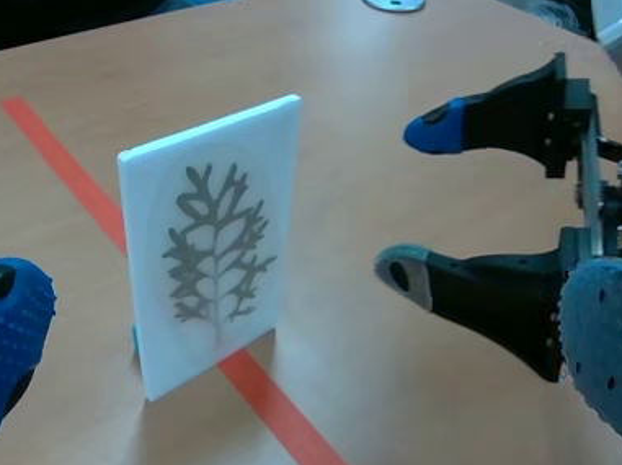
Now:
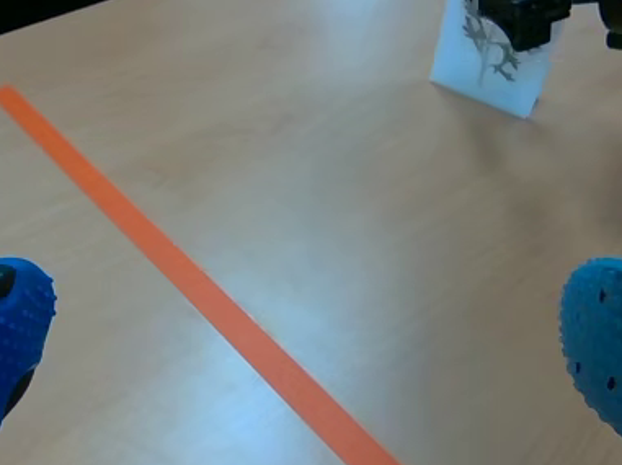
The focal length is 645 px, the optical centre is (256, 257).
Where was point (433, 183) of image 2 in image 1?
[430, 228]
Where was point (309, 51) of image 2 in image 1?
[316, 89]
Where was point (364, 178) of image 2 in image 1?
[363, 218]
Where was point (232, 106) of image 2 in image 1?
hidden
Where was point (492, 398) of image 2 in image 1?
[477, 446]
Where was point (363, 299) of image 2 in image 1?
[355, 337]
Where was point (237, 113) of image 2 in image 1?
hidden
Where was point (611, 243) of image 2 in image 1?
hidden
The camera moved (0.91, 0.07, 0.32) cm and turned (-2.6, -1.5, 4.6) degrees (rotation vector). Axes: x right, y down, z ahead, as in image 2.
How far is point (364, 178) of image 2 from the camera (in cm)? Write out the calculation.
In image 1: (363, 218)
Lens distortion: small
Corrected for the turn = (363, 218) rotated by (2.6, 1.5, -4.6) degrees = (376, 179)
Shift in x = 376 − 364 = 12 px
Pixels from centre = 376 − 256 = 120 px
Depth = (focal length × move right − pixels from centre × move ahead) ÷ shift = (645 × 0.91 − 120 × 0.32) ÷ 12 = (586.95 − 38.4) ÷ 12 = 548.55 ÷ 12 = 45.7 cm
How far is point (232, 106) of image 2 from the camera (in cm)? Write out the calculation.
In image 1: hidden, so can't triangulate
Estimated depth ≈ 52.8 cm
